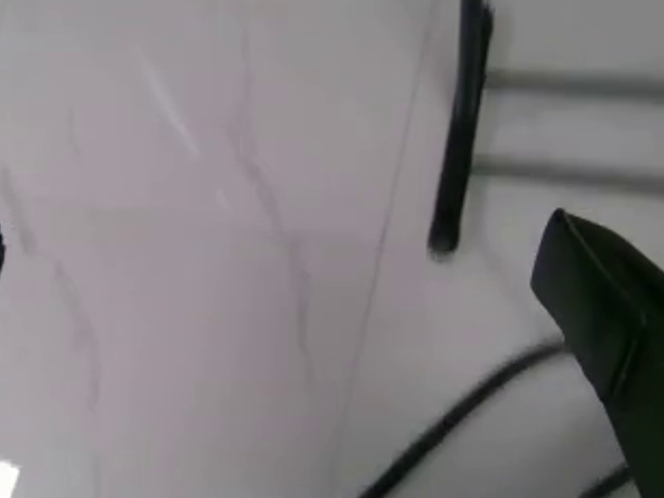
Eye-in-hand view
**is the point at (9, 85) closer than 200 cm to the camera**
yes

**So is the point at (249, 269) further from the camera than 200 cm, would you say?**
no

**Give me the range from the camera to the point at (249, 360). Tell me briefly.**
About 96.9 cm from the camera.

